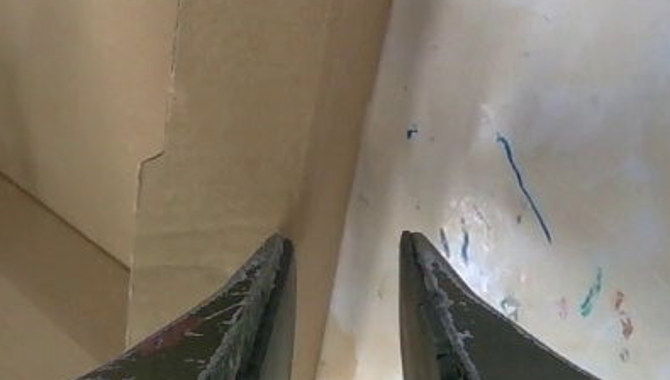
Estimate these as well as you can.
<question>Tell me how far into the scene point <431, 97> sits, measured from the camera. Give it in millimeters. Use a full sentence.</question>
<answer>Seen from the camera, point <431, 97> lies at a depth of 162 millimeters.</answer>
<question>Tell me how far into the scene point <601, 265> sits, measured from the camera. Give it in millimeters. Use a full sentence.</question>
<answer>Seen from the camera, point <601, 265> lies at a depth of 146 millimeters.</answer>
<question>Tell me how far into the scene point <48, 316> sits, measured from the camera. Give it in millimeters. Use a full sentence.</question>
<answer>Seen from the camera, point <48, 316> lies at a depth of 242 millimeters.</answer>
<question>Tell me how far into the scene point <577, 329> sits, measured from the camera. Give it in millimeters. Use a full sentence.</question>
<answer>Seen from the camera, point <577, 329> lies at a depth of 154 millimeters.</answer>
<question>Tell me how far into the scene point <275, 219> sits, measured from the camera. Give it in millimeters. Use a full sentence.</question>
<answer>Seen from the camera, point <275, 219> lies at a depth of 155 millimeters.</answer>
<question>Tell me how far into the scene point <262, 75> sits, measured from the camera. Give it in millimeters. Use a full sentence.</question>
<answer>Seen from the camera, point <262, 75> lies at a depth of 139 millimeters.</answer>
